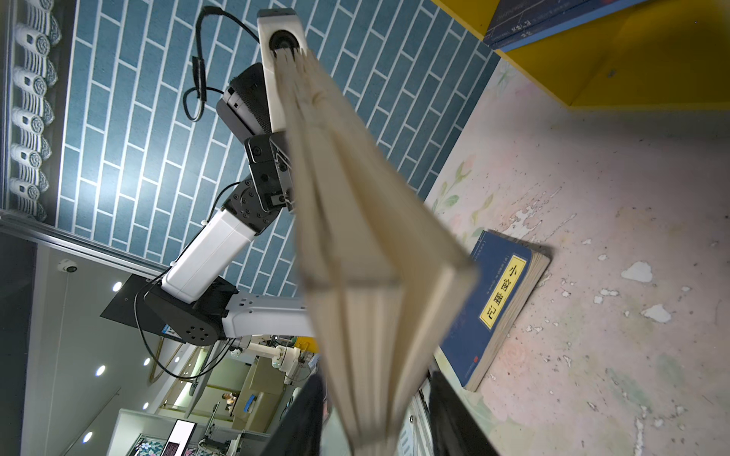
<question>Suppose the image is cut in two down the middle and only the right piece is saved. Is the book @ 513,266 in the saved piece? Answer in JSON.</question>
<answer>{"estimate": "yes"}</answer>
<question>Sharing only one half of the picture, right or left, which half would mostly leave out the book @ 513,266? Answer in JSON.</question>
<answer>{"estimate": "left"}</answer>
